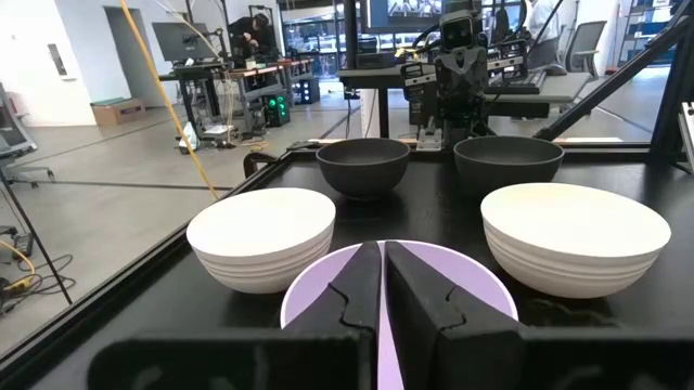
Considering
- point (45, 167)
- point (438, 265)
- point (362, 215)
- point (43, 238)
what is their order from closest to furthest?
1. point (438, 265)
2. point (362, 215)
3. point (43, 238)
4. point (45, 167)

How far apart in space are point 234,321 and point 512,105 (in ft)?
3.214

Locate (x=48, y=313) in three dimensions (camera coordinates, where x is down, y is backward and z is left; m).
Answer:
(0.568, -1.706, 1.481)

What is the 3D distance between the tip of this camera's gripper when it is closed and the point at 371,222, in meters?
0.390

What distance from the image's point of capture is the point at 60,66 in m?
5.154

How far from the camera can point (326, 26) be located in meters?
5.255

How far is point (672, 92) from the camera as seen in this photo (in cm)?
61.1

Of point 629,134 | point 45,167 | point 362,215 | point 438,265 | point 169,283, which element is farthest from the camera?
point 45,167

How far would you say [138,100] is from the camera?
5870mm

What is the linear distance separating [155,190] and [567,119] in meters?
3.348

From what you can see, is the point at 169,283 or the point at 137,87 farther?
the point at 137,87

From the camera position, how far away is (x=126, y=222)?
2622 mm

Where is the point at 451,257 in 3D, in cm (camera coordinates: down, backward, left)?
(4.9, -29.0, -8.4)

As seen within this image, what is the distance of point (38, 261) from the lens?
7.080 feet

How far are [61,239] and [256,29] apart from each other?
3.366 metres

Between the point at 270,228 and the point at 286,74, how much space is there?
209.80 inches

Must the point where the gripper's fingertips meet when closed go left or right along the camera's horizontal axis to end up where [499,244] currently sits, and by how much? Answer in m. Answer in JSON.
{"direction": "right", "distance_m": 0.129}

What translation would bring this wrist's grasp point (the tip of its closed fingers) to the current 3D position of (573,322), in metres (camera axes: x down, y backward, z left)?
(0.090, -0.195, -0.186)

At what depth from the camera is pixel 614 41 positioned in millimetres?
4299

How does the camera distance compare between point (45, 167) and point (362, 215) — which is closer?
point (362, 215)

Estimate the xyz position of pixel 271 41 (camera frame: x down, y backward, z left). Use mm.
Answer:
(-2145, -4787, 1069)

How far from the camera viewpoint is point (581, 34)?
3.902m

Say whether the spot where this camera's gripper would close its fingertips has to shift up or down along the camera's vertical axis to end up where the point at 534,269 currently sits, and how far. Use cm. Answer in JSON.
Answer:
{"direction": "down", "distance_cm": 4.3}

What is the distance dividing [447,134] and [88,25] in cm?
657.9

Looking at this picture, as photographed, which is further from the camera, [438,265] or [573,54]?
[573,54]

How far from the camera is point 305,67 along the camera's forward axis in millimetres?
5573

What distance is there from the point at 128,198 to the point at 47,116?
3843mm
